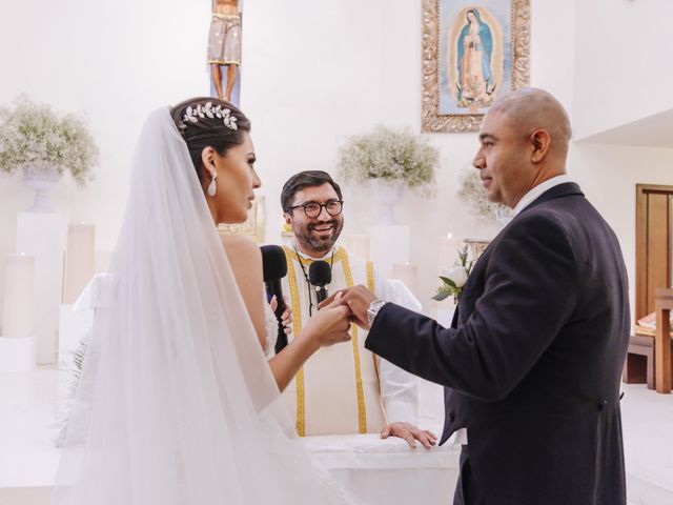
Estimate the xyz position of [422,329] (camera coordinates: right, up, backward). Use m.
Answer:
(0.22, -0.19, -1.64)

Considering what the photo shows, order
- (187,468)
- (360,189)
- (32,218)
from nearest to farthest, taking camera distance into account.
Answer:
(187,468) < (32,218) < (360,189)

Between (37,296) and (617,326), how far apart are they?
661 centimetres

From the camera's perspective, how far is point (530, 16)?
333 inches

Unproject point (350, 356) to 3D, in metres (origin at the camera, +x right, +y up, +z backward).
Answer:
(0.06, -0.47, -2.95)

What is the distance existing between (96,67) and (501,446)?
7.49m

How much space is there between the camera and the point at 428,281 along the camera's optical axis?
834cm

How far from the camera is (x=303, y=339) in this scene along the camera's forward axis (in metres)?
1.92

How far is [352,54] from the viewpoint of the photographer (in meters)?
8.38

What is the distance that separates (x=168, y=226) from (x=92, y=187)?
662 cm

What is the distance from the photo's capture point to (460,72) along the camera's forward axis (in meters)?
8.41

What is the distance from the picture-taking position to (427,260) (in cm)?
835

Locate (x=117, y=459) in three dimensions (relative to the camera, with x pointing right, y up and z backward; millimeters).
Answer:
(-510, -480, -1514)

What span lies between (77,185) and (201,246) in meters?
6.59

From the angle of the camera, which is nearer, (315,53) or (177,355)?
(177,355)

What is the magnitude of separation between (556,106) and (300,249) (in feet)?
5.15

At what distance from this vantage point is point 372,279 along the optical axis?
314 cm

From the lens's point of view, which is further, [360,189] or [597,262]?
[360,189]

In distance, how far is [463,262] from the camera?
3852 mm

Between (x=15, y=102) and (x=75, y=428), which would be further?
(x=15, y=102)

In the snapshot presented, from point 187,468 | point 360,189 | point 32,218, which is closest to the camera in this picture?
point 187,468

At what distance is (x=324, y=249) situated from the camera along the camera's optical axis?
305 cm

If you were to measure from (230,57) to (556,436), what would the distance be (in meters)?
6.68
